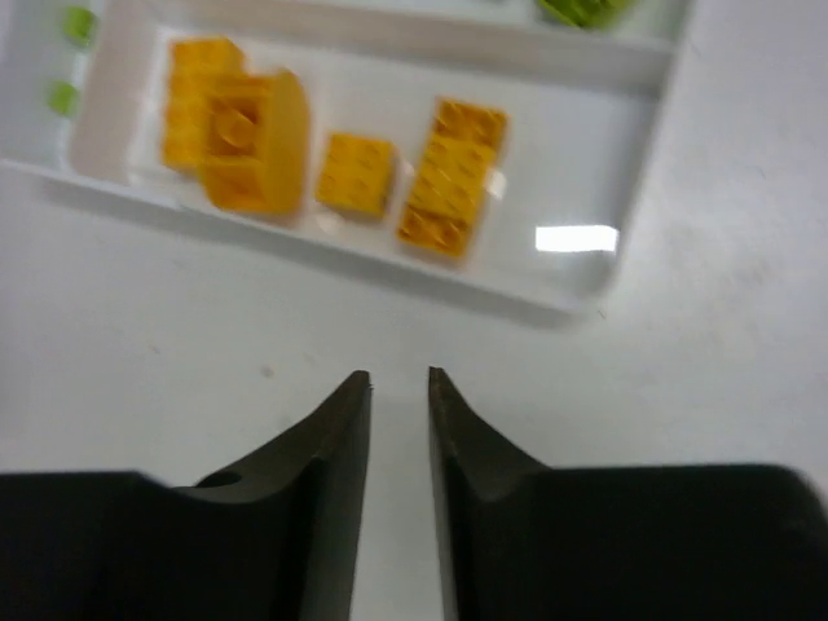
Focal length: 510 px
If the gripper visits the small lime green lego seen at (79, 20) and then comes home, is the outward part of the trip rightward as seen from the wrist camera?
no
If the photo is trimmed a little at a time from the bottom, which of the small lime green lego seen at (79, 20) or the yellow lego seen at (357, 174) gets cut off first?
the yellow lego
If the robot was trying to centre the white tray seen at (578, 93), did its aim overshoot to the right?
no
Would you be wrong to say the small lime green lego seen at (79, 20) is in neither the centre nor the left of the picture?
yes
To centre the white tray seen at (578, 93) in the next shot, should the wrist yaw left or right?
right
